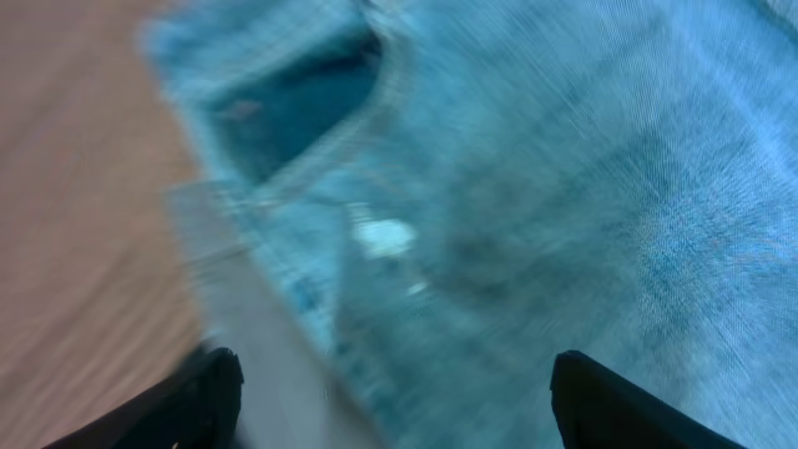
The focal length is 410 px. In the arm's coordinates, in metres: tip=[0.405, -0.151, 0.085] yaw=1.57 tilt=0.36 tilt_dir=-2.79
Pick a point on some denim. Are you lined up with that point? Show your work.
Denim: pixel (533, 207)
Going straight down, the gripper lands at: (418, 293)
Error right in the image: about 0.045 m
Error up in the image: about 0.034 m
Image right, in the arm's axes = (cos(yaw), sin(yaw)) = (cos(1.57), sin(1.57)) = (0.001, 1.000)
Image up, in the arm's axes = (-sin(yaw), cos(yaw)) = (-1.000, 0.001)
Move = error right * image right + error up * image up = 0.045 * (0.001, 1.000) + 0.034 * (-1.000, 0.001) = (-0.034, 0.045) m
Target = tip + move = (0.405, -0.151) + (-0.034, 0.045) = (0.371, -0.106) m
Length of the move = sqrt((-0.034)^2 + 0.045^2) = 0.056 m
Lined up (within 0.02 m)? 0.056 >= 0.02, so no
